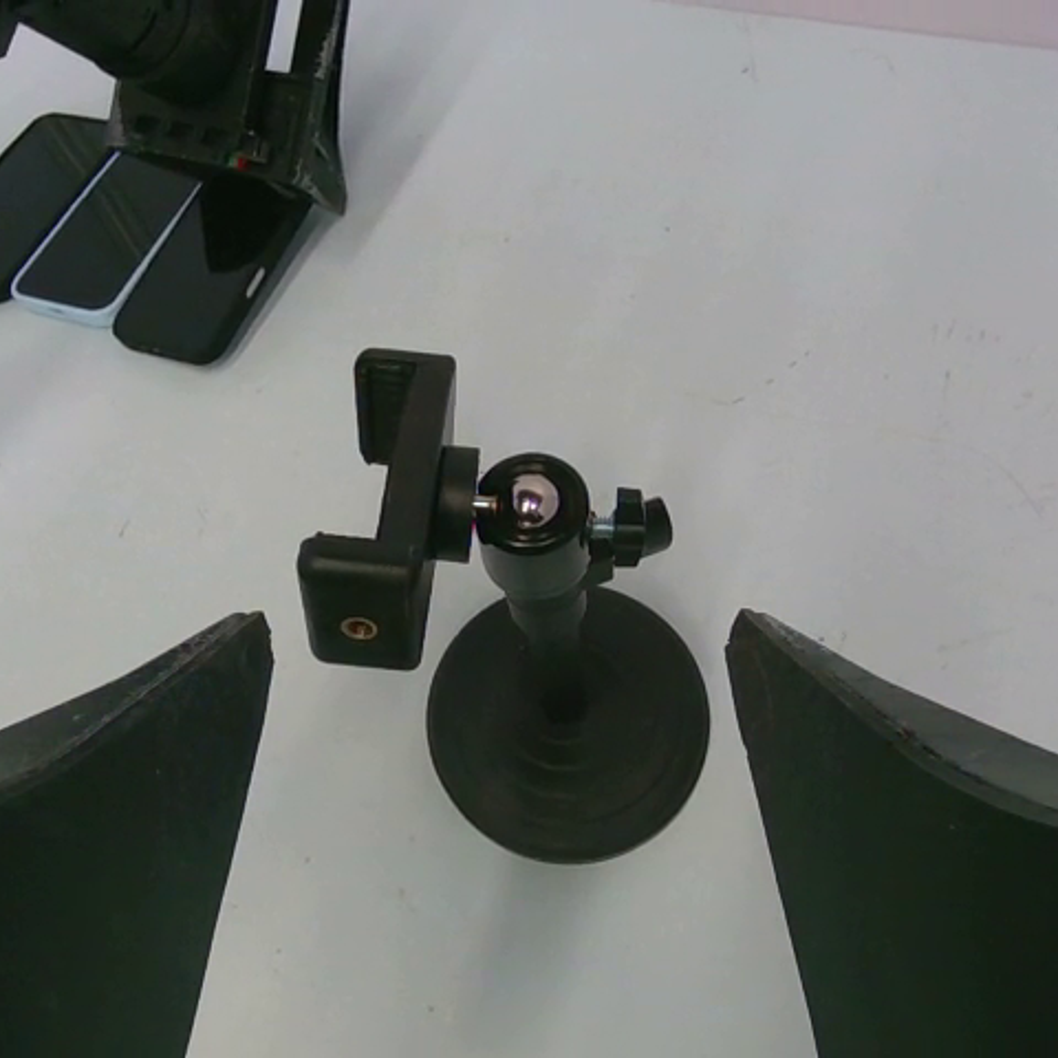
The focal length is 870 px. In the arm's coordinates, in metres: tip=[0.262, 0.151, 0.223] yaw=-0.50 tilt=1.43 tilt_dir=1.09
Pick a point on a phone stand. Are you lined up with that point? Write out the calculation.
Phone stand: pixel (569, 706)
Where the gripper would land if lowered vertically: (569, 860)
Error right in the image ≈ 0.004 m
Error up in the image ≈ 0.050 m
Image right, in the arm's axes = (cos(yaw), sin(yaw)) = (cos(-0.50), sin(-0.50)) = (0.878, -0.479)
Image up, in the arm's axes = (-sin(yaw), cos(yaw)) = (0.479, 0.878)
Move = error right × image right + error up × image up = 0.004 × (0.878, -0.479) + 0.050 × (0.479, 0.878) = (0.027, 0.042) m
Goal = tip + move = (0.262, 0.151) + (0.027, 0.042) = (0.289, 0.193) m
Distance to move = √(0.027² + 0.042²) = 0.050 m
Lined up (within 0.02 m)? 0.050 ≥ 0.02, so no
